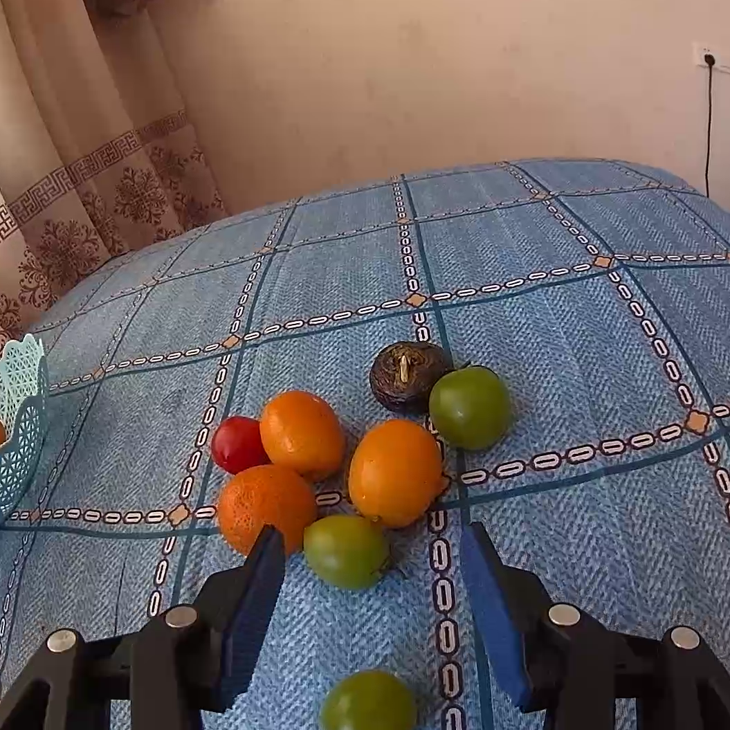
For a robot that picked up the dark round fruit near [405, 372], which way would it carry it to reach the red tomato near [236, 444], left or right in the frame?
left
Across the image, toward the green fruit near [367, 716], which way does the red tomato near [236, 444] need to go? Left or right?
right
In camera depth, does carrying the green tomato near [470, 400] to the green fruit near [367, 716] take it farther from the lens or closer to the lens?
closer
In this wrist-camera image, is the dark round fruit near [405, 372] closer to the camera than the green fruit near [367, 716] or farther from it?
farther
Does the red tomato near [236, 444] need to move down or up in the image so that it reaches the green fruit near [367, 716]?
down
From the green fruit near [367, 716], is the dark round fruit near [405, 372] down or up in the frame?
up
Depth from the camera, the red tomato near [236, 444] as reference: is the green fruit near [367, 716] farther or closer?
closer
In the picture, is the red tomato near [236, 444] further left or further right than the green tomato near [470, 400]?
left
